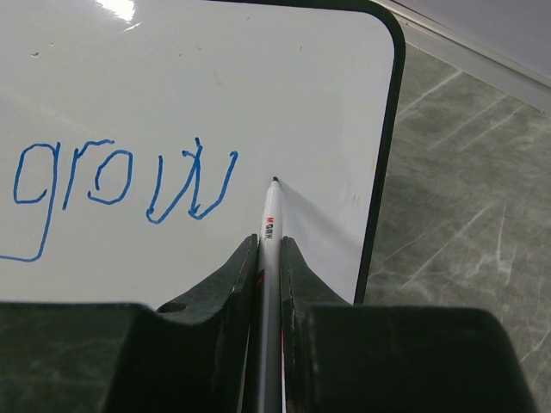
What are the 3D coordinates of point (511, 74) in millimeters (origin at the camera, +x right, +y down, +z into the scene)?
(211, -120, 307)

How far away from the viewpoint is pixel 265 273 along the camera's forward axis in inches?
5.11

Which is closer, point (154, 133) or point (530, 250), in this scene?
point (154, 133)

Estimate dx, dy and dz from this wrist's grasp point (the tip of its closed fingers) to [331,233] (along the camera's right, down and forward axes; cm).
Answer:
(3.3, -0.2, 4.2)

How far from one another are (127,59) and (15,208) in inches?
4.80

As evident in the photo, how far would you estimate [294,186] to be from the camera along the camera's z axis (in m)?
0.187

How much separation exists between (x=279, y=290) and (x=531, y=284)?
0.238 m

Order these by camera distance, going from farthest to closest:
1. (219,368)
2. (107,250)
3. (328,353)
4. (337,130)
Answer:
(107,250) → (337,130) → (219,368) → (328,353)

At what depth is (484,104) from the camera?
0.302m

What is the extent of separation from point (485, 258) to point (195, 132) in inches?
9.46

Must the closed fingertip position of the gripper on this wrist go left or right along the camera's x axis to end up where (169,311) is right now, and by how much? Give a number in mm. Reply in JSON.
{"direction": "left", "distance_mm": 19}

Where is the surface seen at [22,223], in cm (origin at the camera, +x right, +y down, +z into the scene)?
(-16.7, 1.2, 21.4)

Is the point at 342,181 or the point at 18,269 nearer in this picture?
the point at 342,181

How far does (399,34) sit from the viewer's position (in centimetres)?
16.2

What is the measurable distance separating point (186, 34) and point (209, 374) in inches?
6.64

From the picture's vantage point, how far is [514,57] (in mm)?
310

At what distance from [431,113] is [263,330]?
0.894 feet

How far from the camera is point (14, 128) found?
0.649 ft

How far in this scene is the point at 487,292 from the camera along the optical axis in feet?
0.854

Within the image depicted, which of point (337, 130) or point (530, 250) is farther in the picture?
point (530, 250)

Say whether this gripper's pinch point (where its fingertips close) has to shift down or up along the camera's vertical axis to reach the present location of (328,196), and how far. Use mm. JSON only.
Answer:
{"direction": "up", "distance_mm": 23}

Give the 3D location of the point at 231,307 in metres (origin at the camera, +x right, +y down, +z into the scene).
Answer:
(-0.012, 0.024, 0.078)

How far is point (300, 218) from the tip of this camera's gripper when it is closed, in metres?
0.046

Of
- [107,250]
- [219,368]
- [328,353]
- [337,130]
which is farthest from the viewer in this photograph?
[107,250]

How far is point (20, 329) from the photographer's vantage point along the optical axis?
33 mm

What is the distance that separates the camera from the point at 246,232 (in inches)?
7.78

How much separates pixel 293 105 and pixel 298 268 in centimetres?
9.9
